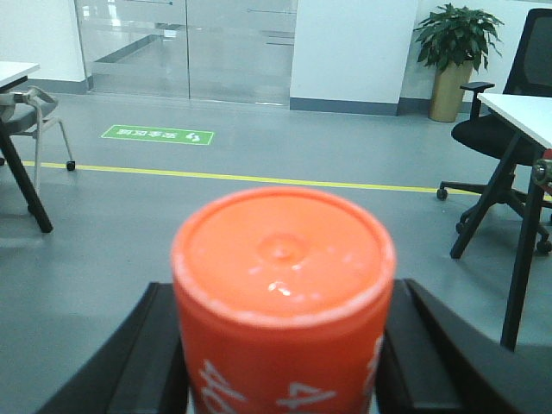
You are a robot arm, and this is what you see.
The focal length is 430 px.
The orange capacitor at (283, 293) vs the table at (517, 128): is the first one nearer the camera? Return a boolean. true
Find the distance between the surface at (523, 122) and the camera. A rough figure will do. about 135 centimetres
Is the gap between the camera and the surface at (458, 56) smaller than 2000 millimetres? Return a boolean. false
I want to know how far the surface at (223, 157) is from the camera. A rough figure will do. about 284 centimetres
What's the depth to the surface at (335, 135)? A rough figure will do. about 335 centimetres
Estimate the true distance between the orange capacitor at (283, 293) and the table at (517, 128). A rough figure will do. about 156 centimetres
